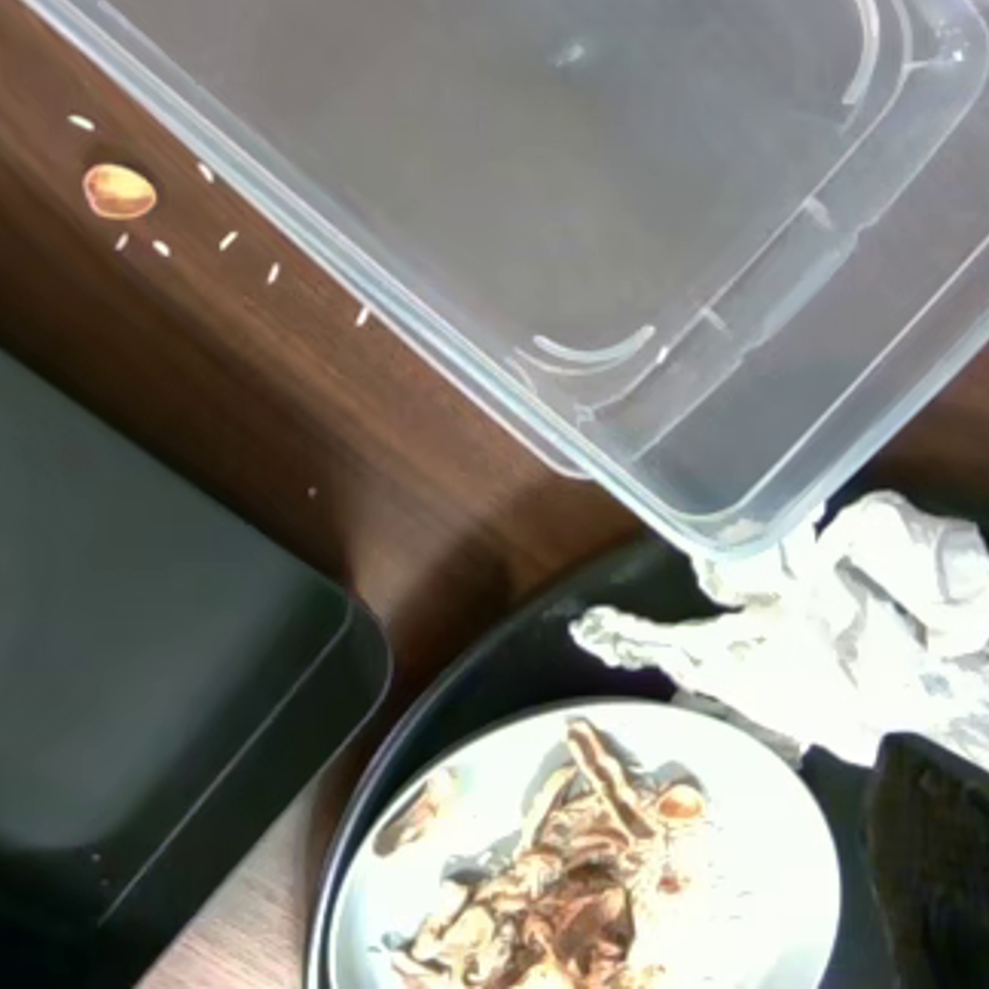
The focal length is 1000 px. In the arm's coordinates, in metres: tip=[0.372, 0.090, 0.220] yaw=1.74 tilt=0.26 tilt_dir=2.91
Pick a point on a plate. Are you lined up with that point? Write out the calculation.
Plate: at (773, 926)
Where the gripper would land: (316, 394)
Offset right in the picture ≈ 0.172 m
Offset up in the picture ≈ -0.206 m
Picture right, in the arm's axes = (cos(yaw), sin(yaw)) = (cos(1.74), sin(1.74)) = (-0.168, 0.986)
Picture up, in the arm's axes = (-sin(yaw), cos(yaw)) = (-0.986, -0.168)
Move = offset right × picture right + offset up × picture up = 0.172 × (-0.168, 0.986) + (-0.206) × (-0.986, -0.168) = (0.174, 0.204) m
New position = tip + move = (0.372, 0.090) + (0.174, 0.204) = (0.546, 0.294) m
Length of the move = √(0.174² + 0.204²) = 0.268 m
Lined up (within 0.02 m)? 0.268 ≥ 0.02, so no
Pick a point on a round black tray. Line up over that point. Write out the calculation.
Round black tray: at (523, 670)
Where the gripper would land: (316, 394)
Offset right in the picture ≈ 0.071 m
Offset up in the picture ≈ -0.096 m
Picture right, in the arm's axes = (cos(yaw), sin(yaw)) = (cos(1.74), sin(1.74)) = (-0.168, 0.986)
Picture up, in the arm's axes = (-sin(yaw), cos(yaw)) = (-0.986, -0.168)
Move = offset right × picture right + offset up × picture up = 0.071 × (-0.168, 0.986) + (-0.096) × (-0.986, -0.168) = (0.083, 0.086) m
New position = tip + move = (0.372, 0.090) + (0.083, 0.086) = (0.455, 0.176) m
Length of the move = √(0.083² + 0.086²) = 0.120 m
Already lined up (within 0.02 m)? 0.120 ≥ 0.02, so no
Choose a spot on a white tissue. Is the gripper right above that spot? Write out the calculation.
White tissue: at (883, 639)
Where the gripper would land: (316, 394)
Offset right in the picture ≈ 0.179 m
Offset up in the picture ≈ -0.074 m
Picture right, in the arm's axes = (cos(yaw), sin(yaw)) = (cos(1.74), sin(1.74)) = (-0.168, 0.986)
Picture up, in the arm's axes = (-sin(yaw), cos(yaw)) = (-0.986, -0.168)
Move = offset right × picture right + offset up × picture up = 0.179 × (-0.168, 0.986) + (-0.074) × (-0.986, -0.168) = (0.043, 0.189) m
New position = tip + move = (0.372, 0.090) + (0.043, 0.189) = (0.415, 0.279) m
Length of the move = √(0.043² + 0.189²) = 0.194 m
Lined up (within 0.02 m)? 0.194 ≥ 0.02, so no
